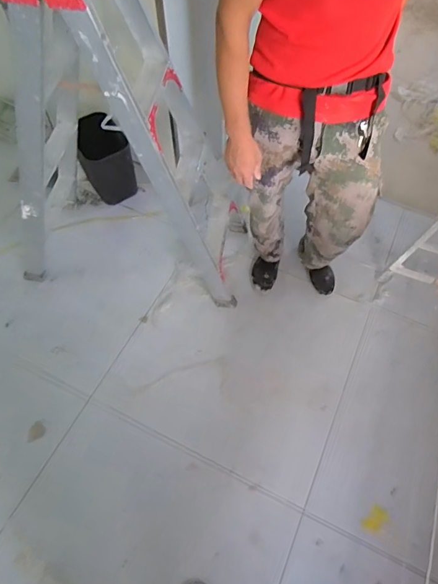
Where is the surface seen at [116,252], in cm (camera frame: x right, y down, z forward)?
(-41.9, -16.5, 181.5)

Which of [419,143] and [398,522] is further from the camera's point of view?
[419,143]

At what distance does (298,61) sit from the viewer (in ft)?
2.915

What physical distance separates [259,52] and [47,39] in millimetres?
548

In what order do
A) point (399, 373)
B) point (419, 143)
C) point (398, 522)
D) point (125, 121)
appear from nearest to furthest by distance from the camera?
point (125, 121) < point (398, 522) < point (399, 373) < point (419, 143)

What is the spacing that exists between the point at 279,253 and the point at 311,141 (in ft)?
2.411

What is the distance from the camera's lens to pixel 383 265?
1.811 meters

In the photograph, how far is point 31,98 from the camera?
3.544ft

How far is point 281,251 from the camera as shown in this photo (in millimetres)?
1752

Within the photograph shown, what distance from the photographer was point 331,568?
1.299 meters

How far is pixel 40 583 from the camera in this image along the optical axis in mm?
1310

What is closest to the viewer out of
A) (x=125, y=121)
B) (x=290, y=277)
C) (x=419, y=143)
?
(x=125, y=121)

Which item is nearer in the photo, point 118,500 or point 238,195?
point 118,500

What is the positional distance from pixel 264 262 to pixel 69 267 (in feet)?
2.579

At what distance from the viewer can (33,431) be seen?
1492mm

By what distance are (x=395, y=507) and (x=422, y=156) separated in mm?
1701

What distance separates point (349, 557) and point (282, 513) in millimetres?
222

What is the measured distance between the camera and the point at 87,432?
148.5cm

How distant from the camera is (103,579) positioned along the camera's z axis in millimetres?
1308

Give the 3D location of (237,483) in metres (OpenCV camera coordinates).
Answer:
(0.061, 0.587, 1.391)

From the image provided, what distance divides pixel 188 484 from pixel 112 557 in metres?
0.275

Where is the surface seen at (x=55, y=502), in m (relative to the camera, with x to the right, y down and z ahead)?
(-0.489, 0.631, 1.406)
